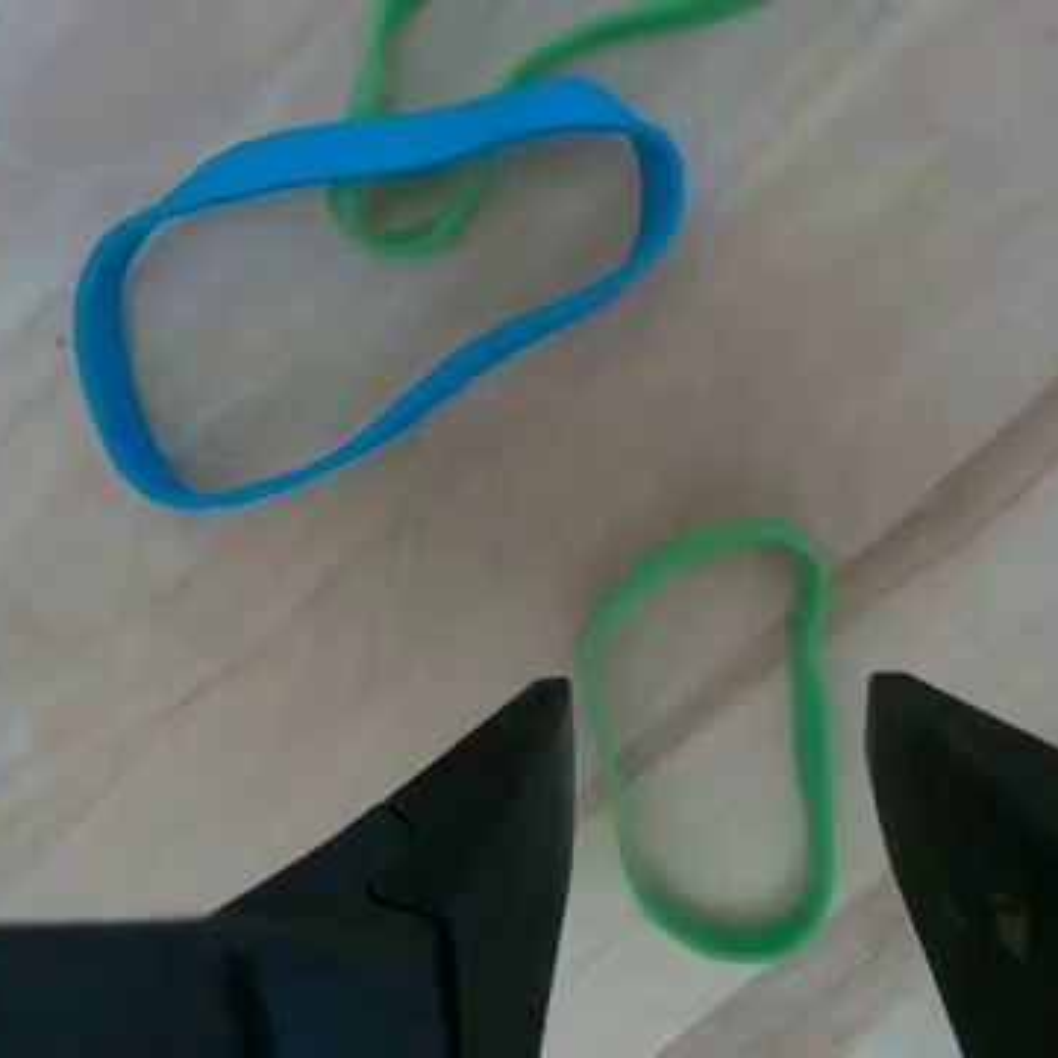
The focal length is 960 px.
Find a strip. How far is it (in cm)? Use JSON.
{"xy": [421, 142], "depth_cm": 10.1}
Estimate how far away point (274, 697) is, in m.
0.125
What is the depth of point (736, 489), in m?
0.125
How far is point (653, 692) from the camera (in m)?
0.132
